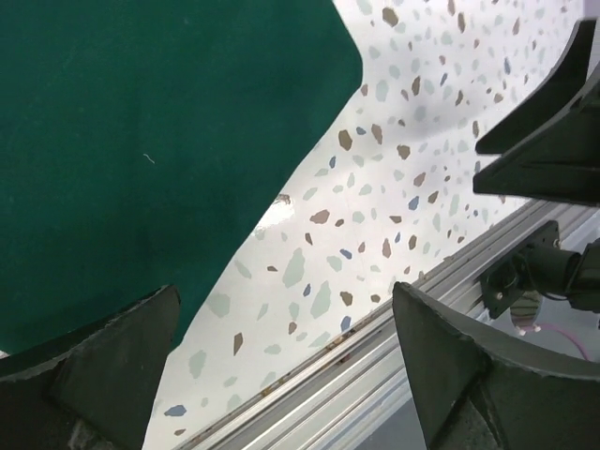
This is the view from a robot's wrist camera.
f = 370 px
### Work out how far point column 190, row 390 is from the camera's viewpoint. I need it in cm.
27.6

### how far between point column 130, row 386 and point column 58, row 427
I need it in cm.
3.1

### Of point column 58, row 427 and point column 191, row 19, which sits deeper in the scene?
point column 191, row 19

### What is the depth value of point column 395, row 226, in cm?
37.9

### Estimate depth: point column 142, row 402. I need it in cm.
11.0

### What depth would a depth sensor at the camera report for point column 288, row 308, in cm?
31.7

